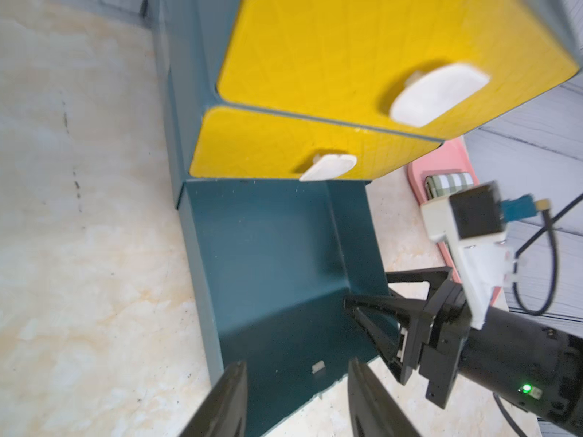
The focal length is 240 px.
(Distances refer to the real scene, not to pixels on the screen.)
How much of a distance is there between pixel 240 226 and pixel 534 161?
2.060 ft

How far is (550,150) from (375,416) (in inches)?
26.73

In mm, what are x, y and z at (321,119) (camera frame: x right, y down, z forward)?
(15, -47, 127)

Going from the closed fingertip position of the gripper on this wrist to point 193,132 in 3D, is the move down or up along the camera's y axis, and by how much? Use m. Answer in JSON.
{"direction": "up", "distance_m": 0.094}

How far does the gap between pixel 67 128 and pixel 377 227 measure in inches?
13.93

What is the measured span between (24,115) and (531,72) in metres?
0.321

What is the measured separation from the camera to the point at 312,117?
0.402ft

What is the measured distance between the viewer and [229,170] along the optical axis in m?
0.158

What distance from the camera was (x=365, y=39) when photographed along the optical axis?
8.7 cm

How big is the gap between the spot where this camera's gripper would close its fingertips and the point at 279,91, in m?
0.104

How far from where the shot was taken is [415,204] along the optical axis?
0.424m

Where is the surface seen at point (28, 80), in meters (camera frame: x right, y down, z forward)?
(-0.201, -0.099, 0.190)

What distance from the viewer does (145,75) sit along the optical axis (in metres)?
0.236

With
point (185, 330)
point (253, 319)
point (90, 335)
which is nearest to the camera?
point (90, 335)

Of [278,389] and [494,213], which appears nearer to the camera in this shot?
[494,213]

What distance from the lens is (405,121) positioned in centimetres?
12.9

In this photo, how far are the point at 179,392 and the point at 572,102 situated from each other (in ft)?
2.475

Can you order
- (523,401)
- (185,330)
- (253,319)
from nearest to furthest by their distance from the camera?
(523,401), (185,330), (253,319)

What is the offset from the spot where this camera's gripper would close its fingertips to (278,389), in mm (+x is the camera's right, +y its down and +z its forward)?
(-11, 88, 120)

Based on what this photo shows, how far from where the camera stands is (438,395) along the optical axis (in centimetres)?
15.9

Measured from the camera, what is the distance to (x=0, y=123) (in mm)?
175

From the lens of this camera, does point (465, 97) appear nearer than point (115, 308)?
Yes

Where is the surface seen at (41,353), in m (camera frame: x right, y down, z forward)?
(-0.168, 0.085, 0.158)

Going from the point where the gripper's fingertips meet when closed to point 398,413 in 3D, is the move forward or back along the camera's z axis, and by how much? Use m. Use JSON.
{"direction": "back", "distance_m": 0.029}

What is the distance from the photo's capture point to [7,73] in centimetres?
18.5

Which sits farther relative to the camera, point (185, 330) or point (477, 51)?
point (185, 330)
